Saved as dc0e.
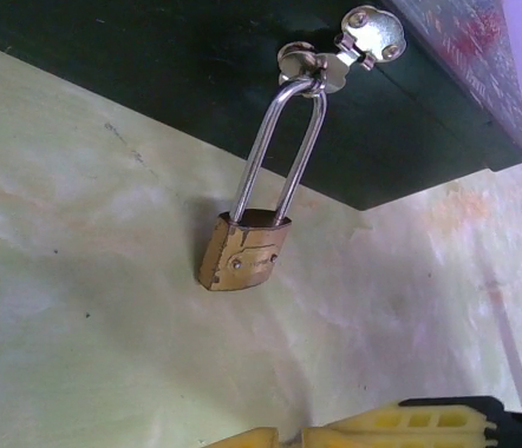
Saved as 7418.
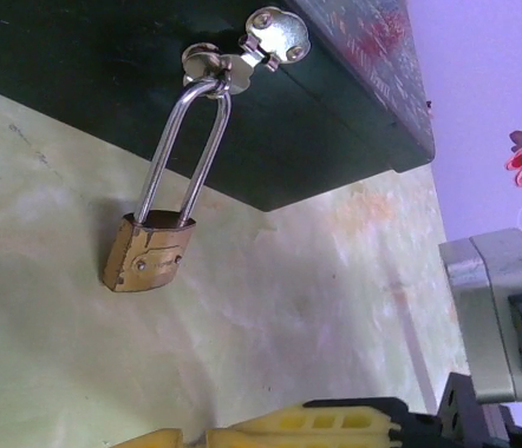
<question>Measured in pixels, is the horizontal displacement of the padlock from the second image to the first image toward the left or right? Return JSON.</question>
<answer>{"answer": "right"}</answer>
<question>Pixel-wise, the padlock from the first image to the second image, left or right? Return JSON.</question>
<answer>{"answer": "left"}</answer>
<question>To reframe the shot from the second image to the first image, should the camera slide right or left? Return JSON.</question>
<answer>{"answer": "left"}</answer>
